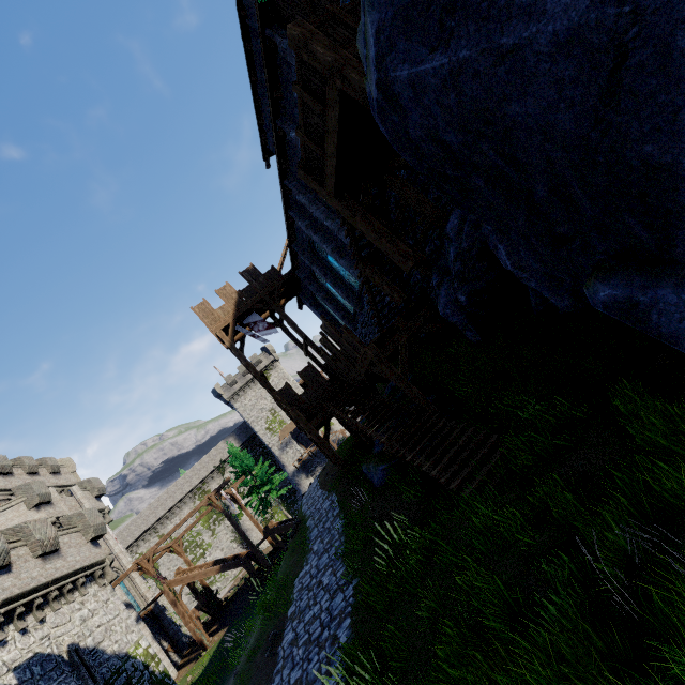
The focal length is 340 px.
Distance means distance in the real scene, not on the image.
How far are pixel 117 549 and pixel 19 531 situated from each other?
15.0 metres

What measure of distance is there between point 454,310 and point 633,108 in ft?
26.1

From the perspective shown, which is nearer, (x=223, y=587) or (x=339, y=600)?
(x=339, y=600)

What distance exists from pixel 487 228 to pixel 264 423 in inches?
1988

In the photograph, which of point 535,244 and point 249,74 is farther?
point 249,74

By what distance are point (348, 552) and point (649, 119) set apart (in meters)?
11.8

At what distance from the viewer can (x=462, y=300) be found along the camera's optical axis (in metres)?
9.05

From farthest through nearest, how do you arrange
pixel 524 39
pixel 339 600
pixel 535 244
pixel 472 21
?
pixel 339 600, pixel 535 244, pixel 472 21, pixel 524 39

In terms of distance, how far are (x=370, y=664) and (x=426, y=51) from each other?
9.01 metres

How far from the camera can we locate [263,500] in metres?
35.1

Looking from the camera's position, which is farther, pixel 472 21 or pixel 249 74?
pixel 249 74

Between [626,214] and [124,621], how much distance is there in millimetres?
26846

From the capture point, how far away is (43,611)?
15.3m

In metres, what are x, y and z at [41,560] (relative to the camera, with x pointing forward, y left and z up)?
(16.52, 14.53, -10.50)

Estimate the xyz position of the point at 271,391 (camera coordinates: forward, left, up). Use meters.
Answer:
(20.97, 4.36, -2.98)

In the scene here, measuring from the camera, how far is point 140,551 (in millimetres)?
48906

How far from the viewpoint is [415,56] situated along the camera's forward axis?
2.68m

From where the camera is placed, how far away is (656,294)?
304 cm

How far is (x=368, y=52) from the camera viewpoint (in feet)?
10.4

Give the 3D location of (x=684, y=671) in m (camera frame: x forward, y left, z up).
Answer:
(2.92, -2.92, -2.81)

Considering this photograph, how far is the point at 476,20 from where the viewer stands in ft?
7.41

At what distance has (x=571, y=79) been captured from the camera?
214 centimetres

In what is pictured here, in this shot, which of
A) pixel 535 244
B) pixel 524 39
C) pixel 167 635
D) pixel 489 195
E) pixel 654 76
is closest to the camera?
pixel 654 76
